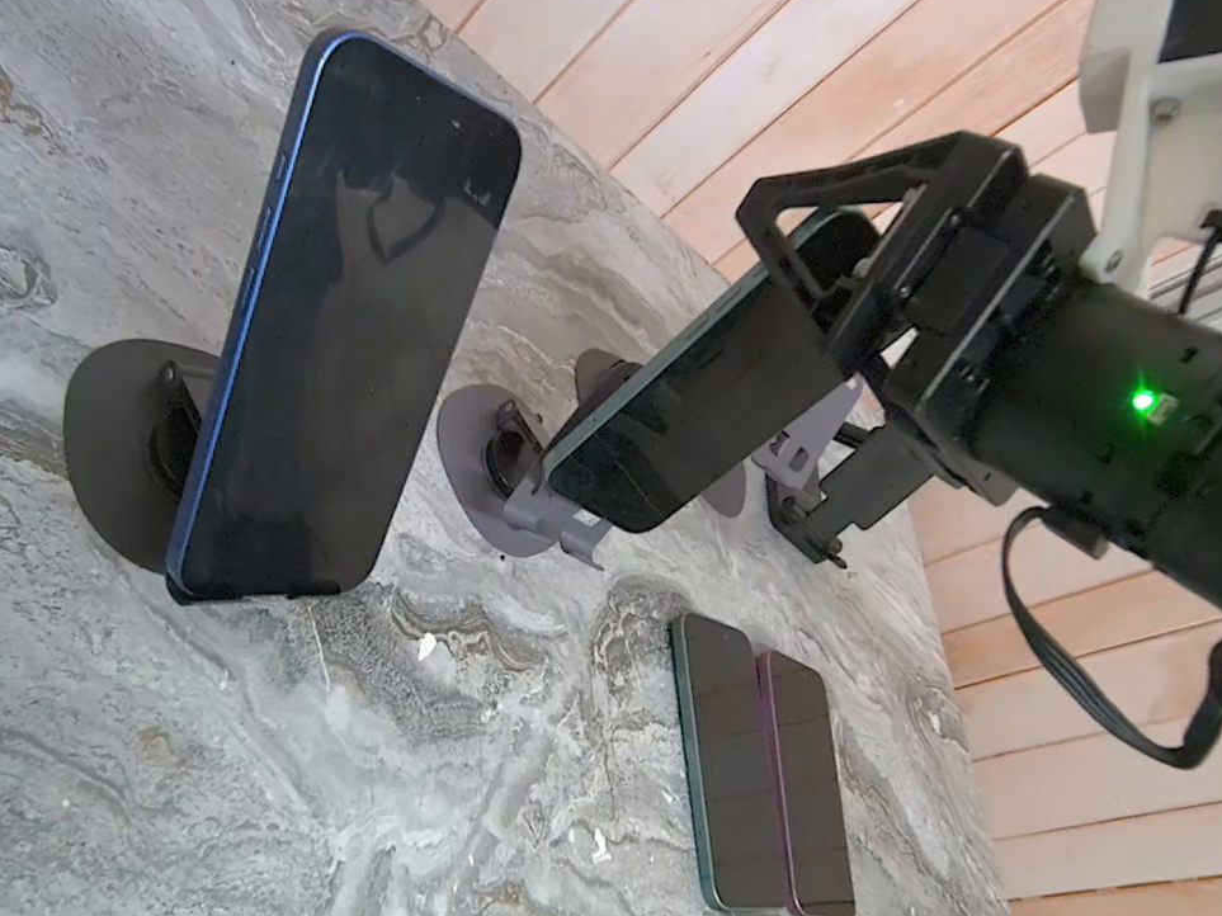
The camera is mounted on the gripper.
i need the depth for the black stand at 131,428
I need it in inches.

About 10.8 in

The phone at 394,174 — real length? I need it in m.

About 0.142 m

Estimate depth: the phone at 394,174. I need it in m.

About 0.217 m

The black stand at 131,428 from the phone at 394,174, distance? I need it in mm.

About 121 mm

